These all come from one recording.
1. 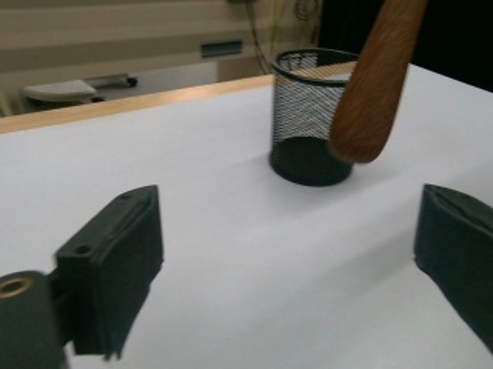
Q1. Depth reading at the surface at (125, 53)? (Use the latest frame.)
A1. Maybe 133.9 cm.

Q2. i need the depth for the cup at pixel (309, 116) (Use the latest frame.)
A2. About 26.3 cm.

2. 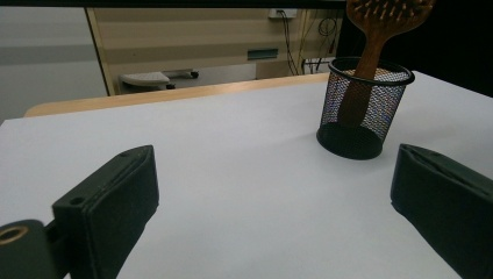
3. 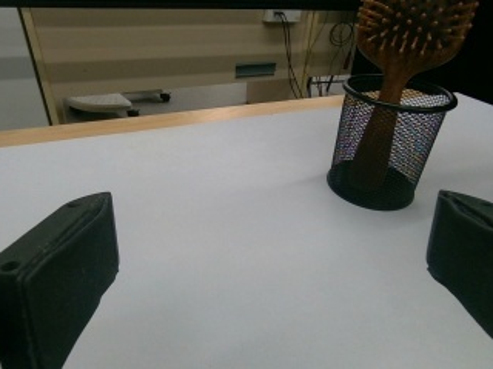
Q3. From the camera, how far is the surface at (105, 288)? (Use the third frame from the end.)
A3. I'd estimate 6.6 cm.

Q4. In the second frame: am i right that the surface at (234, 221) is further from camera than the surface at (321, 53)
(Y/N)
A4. N.

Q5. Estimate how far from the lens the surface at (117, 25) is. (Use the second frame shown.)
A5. Estimated at 117.3 cm.

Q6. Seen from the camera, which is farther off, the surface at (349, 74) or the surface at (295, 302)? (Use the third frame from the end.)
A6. The surface at (349, 74), it's more distant.

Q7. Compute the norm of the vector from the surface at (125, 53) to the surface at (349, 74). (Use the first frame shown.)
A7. Around 127.0 cm.

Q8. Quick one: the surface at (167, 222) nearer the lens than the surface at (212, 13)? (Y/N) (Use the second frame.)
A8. Y.

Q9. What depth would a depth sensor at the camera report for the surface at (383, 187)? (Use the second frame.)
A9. Looks like 25.6 cm.

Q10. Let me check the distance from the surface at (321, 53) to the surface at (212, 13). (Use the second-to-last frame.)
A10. Looks like 79.8 cm.

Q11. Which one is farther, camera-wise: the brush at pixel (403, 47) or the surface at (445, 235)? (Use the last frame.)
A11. I'd go with the brush at pixel (403, 47).

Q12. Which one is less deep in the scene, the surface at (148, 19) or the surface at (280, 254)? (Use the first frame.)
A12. The surface at (280, 254) sits closer.

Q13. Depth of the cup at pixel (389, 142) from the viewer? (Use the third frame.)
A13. I'd say 26.9 cm.

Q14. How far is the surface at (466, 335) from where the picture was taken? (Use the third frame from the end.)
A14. Around 18.5 cm.

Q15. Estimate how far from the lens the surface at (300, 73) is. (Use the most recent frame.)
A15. 165.5 cm from the camera.

